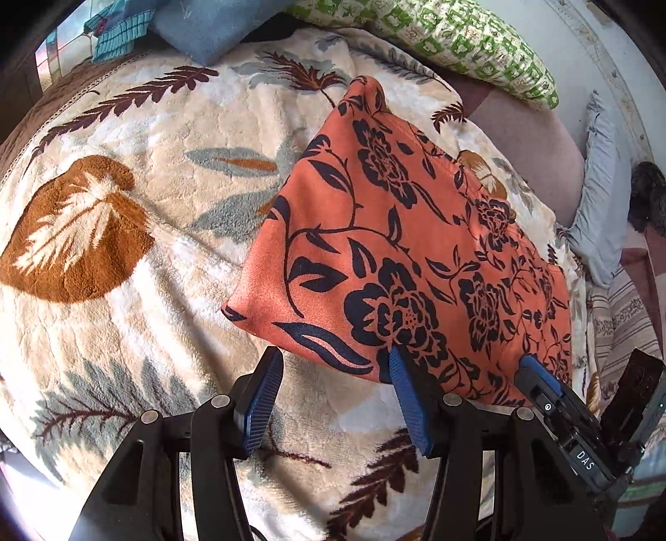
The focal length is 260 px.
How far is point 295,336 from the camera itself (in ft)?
0.442

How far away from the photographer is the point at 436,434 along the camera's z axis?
6.4 centimetres

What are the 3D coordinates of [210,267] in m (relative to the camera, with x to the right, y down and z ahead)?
(-0.074, -0.010, 0.144)

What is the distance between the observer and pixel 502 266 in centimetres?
27.1

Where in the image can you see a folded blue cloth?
[207,25]

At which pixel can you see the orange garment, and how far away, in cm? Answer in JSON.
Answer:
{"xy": [399, 258], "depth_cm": 18.6}

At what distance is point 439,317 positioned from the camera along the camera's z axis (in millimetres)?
194

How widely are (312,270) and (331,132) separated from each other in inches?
4.71

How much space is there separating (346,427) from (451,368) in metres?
0.094

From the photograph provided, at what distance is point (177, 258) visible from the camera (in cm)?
13.8

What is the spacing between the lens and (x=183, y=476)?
103 mm

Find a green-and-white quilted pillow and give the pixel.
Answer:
[453,45]

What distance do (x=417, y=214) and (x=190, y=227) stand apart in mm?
181

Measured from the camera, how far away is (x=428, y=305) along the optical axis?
191 millimetres

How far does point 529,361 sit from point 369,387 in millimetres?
152

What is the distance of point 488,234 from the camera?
272 mm

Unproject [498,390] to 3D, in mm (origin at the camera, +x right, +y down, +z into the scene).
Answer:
(168, 108, 213)

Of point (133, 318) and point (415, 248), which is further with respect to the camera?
point (415, 248)

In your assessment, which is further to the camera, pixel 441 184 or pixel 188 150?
pixel 441 184

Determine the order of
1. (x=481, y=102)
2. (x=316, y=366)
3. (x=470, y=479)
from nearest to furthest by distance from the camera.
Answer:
1. (x=470, y=479)
2. (x=316, y=366)
3. (x=481, y=102)

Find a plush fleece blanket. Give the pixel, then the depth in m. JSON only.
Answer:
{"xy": [137, 266], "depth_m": 0.126}
